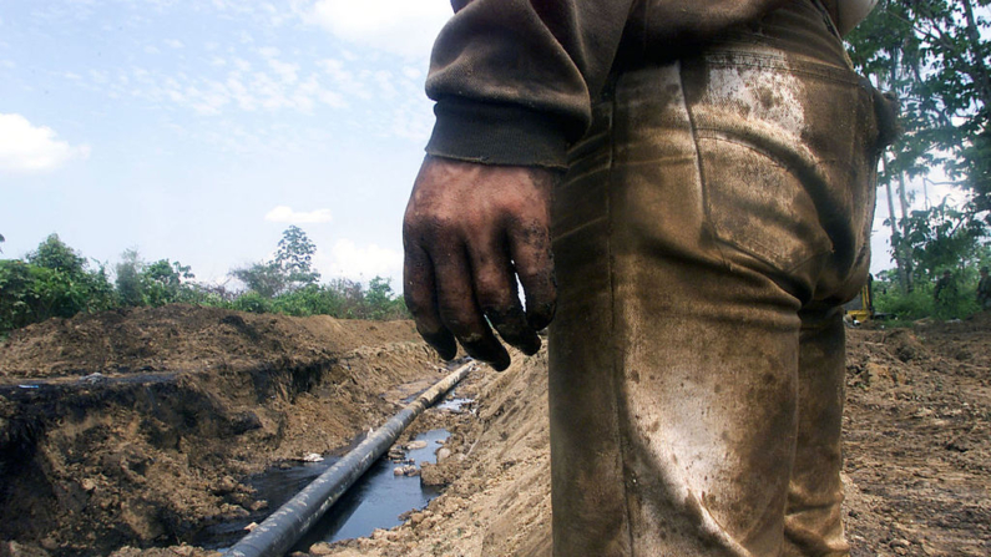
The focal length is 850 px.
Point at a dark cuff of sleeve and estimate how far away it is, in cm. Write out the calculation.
Position in the image: (497, 135)
Opposite edges: (434, 126), (566, 145)
Apparent span = √((566 − 434)² + (145 − 126)²) = 133 px
True span ≈ 10.0 cm
Depth = focal length × true span / apparent span = 850 × 10.0 / 133 = 63.9 cm
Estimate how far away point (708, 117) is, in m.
0.670
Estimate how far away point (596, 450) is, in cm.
67.4
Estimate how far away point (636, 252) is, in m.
0.668
